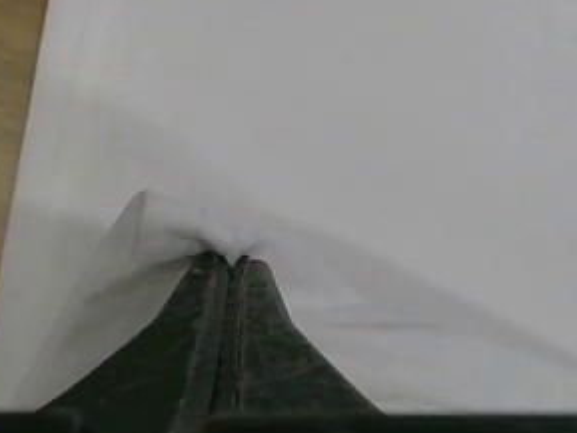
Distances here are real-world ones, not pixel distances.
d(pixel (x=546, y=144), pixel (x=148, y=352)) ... 7.6 in
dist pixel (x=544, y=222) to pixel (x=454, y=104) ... 1.9 in
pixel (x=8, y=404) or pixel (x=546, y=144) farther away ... pixel (x=546, y=144)
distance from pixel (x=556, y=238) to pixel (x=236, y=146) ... 4.2 in
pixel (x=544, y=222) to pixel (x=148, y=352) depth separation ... 6.2 in
